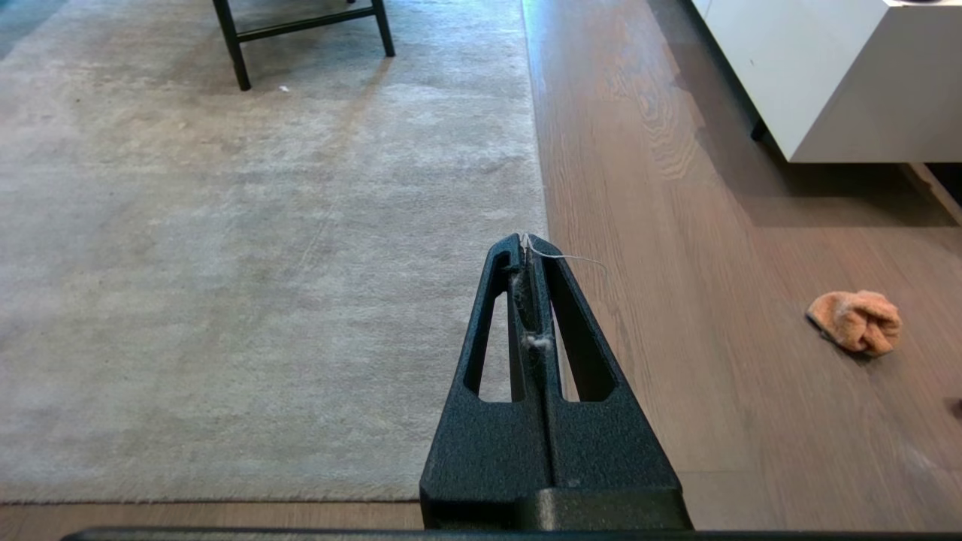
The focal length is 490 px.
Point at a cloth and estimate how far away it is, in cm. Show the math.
Pixel: (857, 321)
Edge pixels: (848, 351), (860, 290)
Apparent span = √((860 − 848)² + (351 − 290)²) = 62 px
True span ≈ 10.3 cm
Depth = focal length × true span ÷ apparent span = 490 × 10.3 ÷ 62 = 81.4 cm
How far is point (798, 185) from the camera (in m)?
1.078
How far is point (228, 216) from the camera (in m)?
0.989
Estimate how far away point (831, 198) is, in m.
1.054
